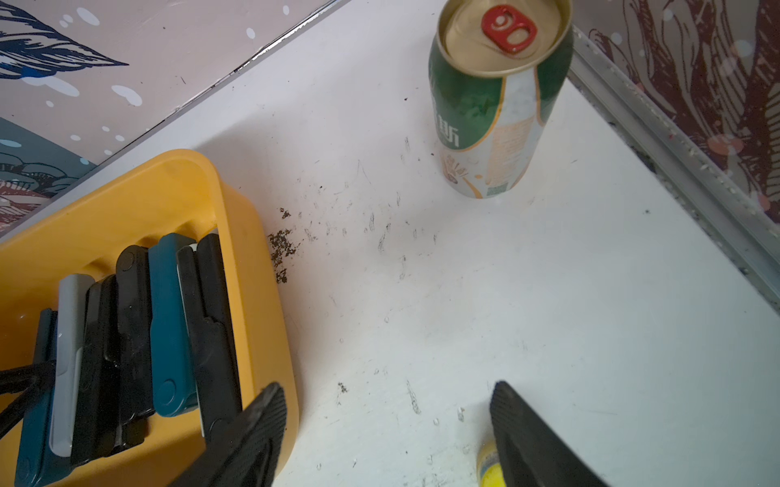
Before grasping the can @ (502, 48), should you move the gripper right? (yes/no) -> yes
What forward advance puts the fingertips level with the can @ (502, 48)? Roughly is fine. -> 0.08 m
